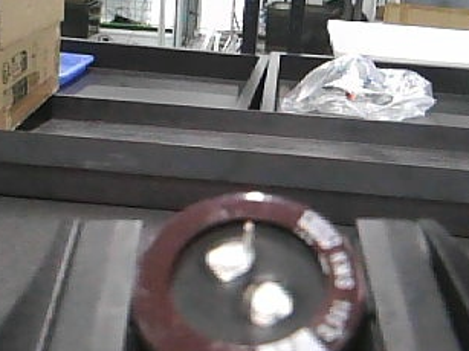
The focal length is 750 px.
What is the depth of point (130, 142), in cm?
80.6
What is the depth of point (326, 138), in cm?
107.2
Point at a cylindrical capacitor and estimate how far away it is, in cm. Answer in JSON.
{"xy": [249, 299], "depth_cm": 8.7}
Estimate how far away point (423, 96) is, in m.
1.55
